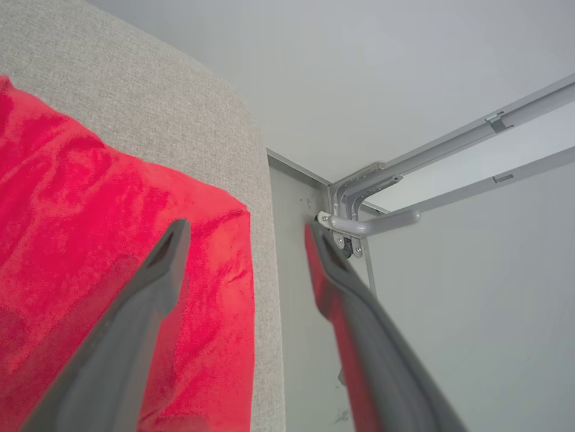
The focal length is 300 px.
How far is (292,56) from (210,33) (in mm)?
147

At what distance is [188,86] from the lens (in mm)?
259

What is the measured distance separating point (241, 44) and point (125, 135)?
1.274ft

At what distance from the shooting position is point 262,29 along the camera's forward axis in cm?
47.5

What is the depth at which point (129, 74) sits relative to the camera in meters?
0.215

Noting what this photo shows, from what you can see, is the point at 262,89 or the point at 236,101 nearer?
the point at 236,101

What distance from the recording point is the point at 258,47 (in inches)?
19.67

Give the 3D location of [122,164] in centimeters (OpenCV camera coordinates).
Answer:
(-10.3, -3.2, 17.1)

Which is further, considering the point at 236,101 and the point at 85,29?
the point at 236,101

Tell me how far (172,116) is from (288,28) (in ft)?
1.130

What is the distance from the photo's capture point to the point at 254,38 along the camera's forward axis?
0.487 m

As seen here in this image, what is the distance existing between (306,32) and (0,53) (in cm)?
43.7

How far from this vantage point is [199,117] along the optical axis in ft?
0.840

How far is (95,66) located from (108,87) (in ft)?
0.062

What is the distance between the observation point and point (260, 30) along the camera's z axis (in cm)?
47.6

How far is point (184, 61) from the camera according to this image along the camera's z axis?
267 millimetres

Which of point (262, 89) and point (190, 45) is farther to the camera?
point (262, 89)

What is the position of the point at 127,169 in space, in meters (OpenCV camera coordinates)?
(-0.100, -0.029, 0.172)

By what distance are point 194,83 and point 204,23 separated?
10.94 inches

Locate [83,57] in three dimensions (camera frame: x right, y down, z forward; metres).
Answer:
(-0.146, -0.115, 0.190)

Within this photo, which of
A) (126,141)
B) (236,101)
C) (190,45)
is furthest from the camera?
(190,45)

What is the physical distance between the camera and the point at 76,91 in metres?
0.178

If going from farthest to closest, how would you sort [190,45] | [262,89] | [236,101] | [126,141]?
[262,89] > [190,45] > [236,101] > [126,141]
